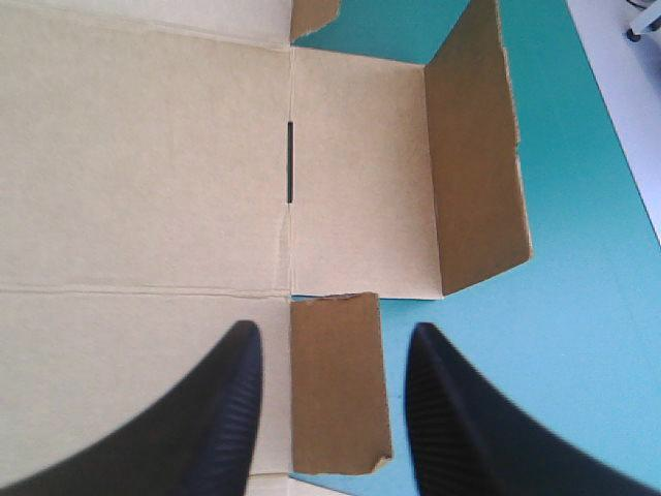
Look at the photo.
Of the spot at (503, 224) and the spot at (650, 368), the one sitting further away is the spot at (650, 368).
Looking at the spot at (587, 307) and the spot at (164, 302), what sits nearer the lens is the spot at (164, 302).
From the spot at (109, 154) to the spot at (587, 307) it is 349 mm.
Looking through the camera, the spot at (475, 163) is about 316 mm away.
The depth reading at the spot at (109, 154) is 312 mm.
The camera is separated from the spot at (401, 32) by 406 mm.
